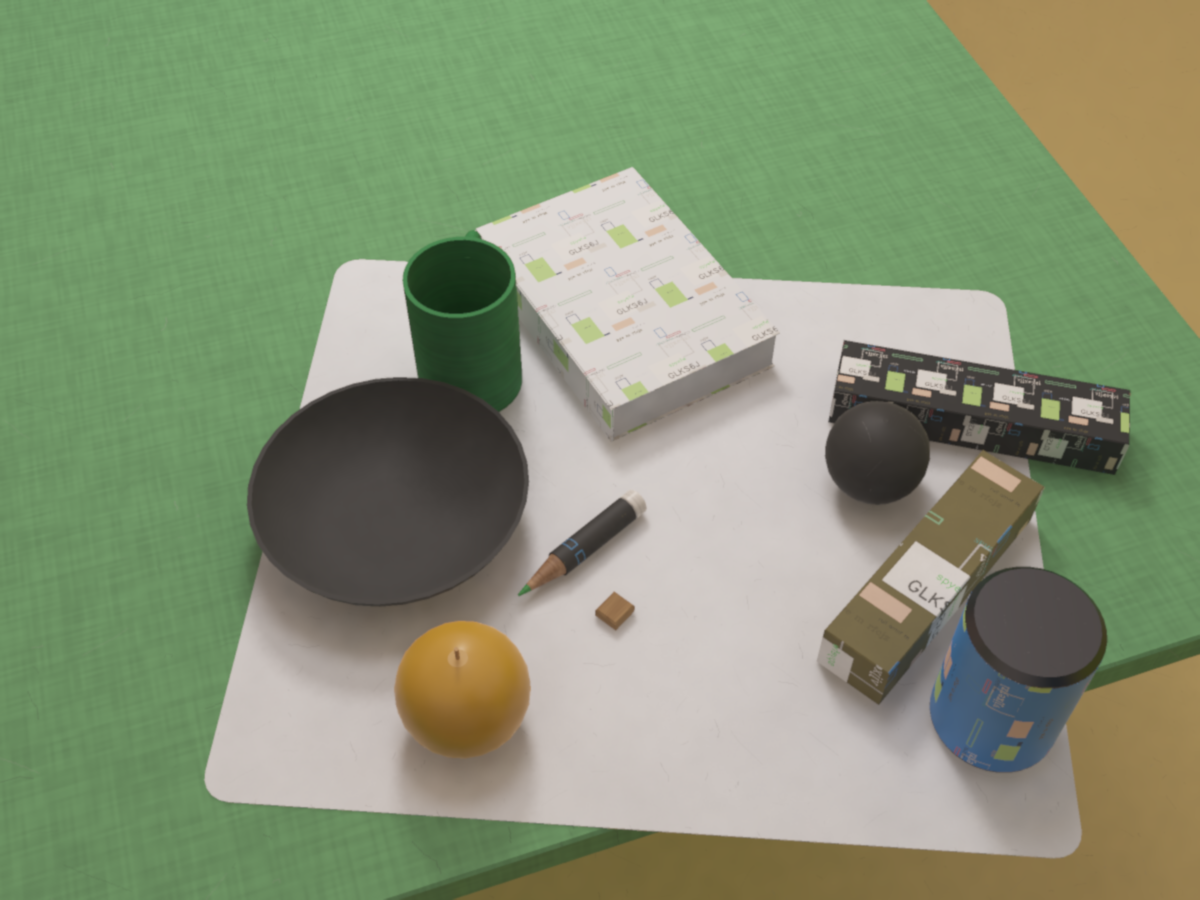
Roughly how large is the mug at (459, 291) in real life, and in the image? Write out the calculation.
True span ≈ 10.1 cm
Opposite edges: (455, 237), (467, 390)
Span in the image = sqrt((467 - 455)^2 + (390 - 237)^2) = 153 px
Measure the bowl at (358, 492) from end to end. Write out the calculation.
True span ≈ 17.5 cm
Opposite edges: (247, 492), (527, 492)
Span in the image = 527 - 247 = 280 px
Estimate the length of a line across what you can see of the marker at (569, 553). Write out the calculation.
True span ≈ 10.3 cm
Opposite edges: (518, 595), (641, 496)
Span in the image = sqrt((641 - 518)^2 + (595 - 496)^2) = 158 px
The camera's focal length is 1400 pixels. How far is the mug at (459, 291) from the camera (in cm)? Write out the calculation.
Depth = focal length * true span / span in the image = 1400 * 10.1 / 153 = 92.4 cm
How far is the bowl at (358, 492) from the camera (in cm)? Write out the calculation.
Depth = focal length * true span / span in the image = 1400 * 17.5 / 280 = 87.5 cm
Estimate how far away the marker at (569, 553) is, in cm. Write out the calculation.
Depth = focal length * true span / span in the image = 1400 * 10.3 / 158 = 91.3 cm
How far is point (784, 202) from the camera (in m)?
1.096
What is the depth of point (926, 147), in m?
1.136
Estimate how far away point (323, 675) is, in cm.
84.1
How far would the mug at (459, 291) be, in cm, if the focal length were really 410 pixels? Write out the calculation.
Depth = focal length * true span / span in the image = 410 * 10.1 / 153 = 27.1 cm
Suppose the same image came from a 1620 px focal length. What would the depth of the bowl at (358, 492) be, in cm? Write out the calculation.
Depth = focal length * true span / span in the image = 1620 * 17.5 / 280 = 101.2 cm
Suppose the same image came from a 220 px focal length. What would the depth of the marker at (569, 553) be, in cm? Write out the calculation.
Depth = focal length * true span / span in the image = 220 * 10.3 / 158 = 14.3 cm
